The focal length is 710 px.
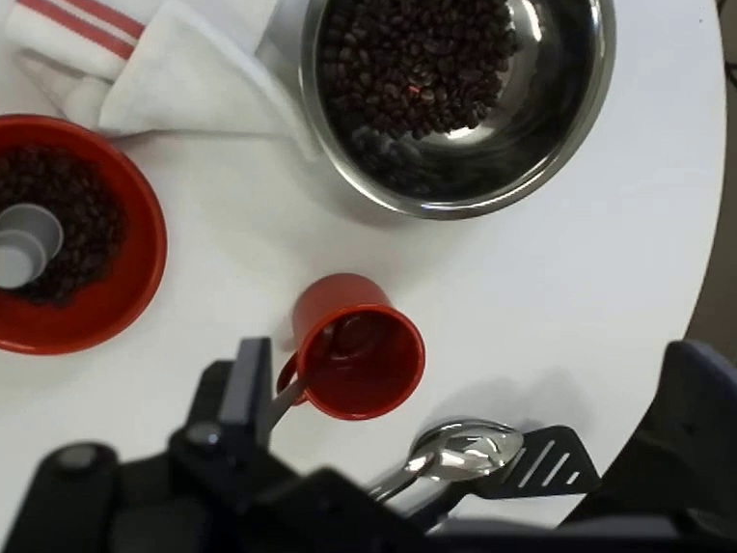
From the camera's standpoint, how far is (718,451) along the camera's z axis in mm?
140

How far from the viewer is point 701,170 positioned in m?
0.583

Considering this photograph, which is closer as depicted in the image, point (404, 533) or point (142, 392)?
point (404, 533)

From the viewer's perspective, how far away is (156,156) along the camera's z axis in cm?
49.6

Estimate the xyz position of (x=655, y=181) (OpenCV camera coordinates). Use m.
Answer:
(0.228, -0.075, 0.579)

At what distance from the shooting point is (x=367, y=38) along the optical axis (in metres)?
0.475

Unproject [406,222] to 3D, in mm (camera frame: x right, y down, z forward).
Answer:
(29, -42, 551)

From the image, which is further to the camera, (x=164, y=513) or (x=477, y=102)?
(x=477, y=102)

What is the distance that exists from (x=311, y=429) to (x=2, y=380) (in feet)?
0.815

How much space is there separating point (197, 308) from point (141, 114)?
0.540 ft

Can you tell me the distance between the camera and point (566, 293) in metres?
0.601

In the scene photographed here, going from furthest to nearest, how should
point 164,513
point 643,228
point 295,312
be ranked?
point 643,228, point 295,312, point 164,513

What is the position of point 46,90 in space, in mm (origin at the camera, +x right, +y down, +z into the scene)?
(-211, -122, 453)

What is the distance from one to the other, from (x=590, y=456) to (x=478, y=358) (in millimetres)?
161

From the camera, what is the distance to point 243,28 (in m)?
0.435

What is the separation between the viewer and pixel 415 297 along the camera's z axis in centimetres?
57.5

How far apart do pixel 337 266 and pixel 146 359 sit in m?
0.167

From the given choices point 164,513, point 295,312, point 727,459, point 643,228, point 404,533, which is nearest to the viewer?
point 404,533

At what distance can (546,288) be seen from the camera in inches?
23.43

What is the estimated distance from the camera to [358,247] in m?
0.550

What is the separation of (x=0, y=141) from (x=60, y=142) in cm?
3.8

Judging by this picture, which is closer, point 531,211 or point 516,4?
point 516,4

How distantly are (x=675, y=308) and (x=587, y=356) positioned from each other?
8.5 cm
